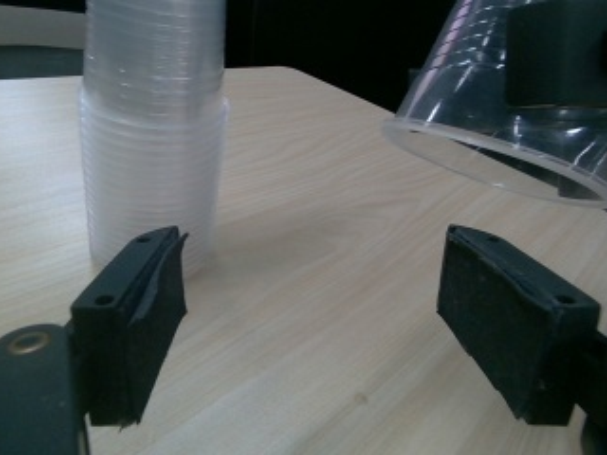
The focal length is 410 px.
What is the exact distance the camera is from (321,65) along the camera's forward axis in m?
1.193

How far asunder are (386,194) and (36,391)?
338 mm

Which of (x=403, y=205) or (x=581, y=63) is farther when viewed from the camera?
(x=403, y=205)

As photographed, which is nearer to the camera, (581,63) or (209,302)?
(581,63)

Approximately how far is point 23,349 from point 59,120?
1.167 ft

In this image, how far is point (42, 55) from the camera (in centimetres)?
110.4

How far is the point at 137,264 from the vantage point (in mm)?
80

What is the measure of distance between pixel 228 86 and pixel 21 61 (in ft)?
2.877

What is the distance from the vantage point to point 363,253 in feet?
0.948

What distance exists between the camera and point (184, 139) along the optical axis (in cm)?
18.3

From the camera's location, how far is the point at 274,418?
0.175 metres

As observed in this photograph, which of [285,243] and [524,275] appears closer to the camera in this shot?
[524,275]

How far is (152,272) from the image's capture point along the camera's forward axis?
3.24 inches

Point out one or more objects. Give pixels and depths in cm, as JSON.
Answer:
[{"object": "held cup", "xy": [503, 133], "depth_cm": 11.6}]

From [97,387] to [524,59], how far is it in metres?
0.117

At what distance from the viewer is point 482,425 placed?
19.8cm

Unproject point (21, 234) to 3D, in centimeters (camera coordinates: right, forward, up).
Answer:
(-16.4, 22.6, -0.4)

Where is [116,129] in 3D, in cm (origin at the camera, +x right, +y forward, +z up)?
(-8.0, 17.1, 4.2)
